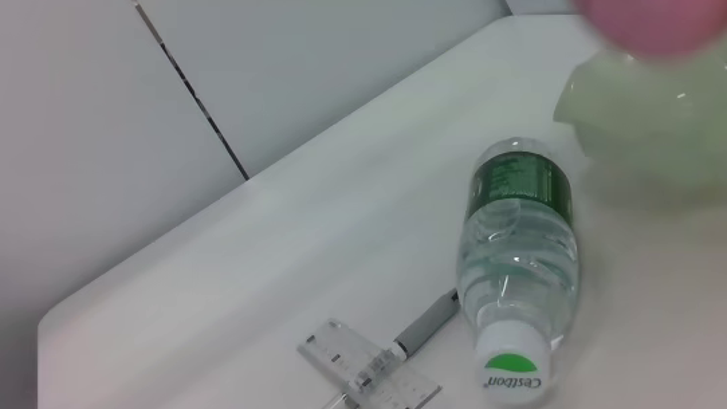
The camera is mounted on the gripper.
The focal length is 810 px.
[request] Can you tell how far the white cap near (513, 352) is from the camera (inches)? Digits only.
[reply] 13.2
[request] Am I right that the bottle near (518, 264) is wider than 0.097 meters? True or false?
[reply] false
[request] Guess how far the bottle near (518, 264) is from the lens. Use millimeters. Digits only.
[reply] 373
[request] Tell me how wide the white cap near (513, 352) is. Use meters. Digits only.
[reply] 0.031
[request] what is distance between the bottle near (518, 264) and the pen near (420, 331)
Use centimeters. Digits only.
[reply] 9.2
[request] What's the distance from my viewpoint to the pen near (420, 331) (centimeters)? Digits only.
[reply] 43.8
